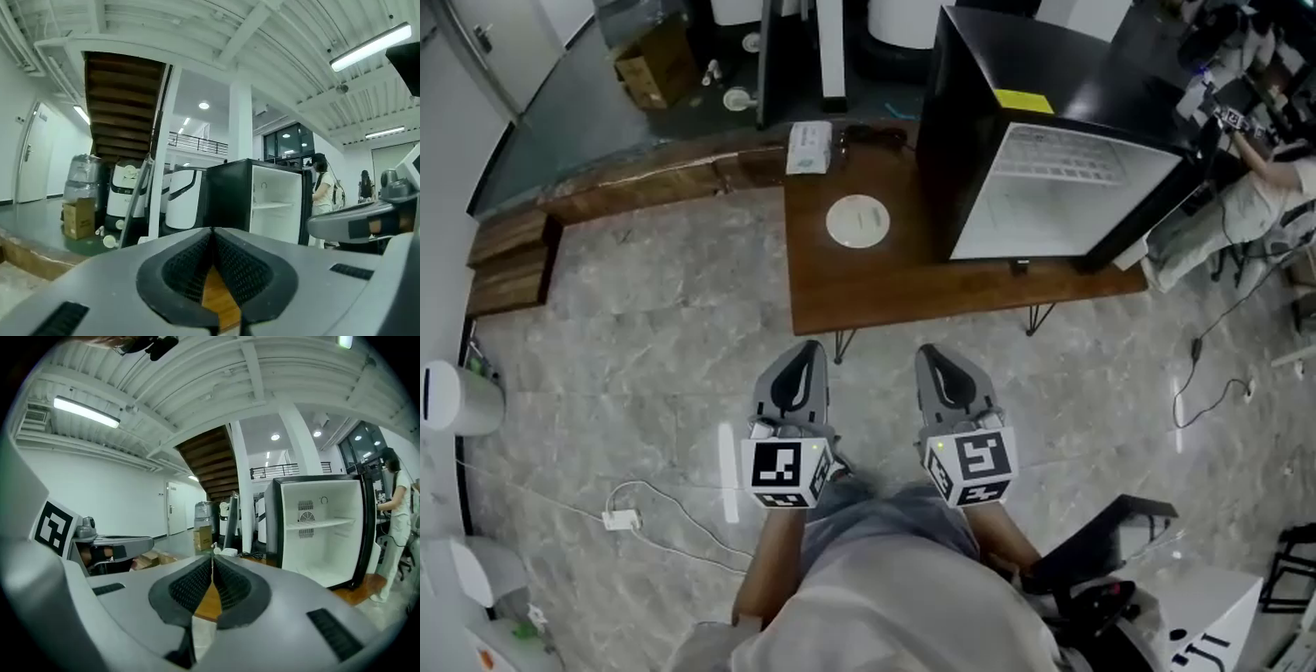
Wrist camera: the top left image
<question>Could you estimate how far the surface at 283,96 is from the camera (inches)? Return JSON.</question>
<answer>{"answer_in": 104.9}</answer>
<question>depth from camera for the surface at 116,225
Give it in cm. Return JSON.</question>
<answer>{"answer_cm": 183.4}</answer>
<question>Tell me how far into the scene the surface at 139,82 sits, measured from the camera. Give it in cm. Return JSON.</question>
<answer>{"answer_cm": 205.1}</answer>
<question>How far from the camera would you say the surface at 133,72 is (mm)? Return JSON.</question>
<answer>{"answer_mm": 1913}</answer>
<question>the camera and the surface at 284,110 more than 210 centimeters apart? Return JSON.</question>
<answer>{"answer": true}</answer>
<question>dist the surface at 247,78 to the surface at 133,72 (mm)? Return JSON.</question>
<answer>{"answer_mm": 2143}</answer>
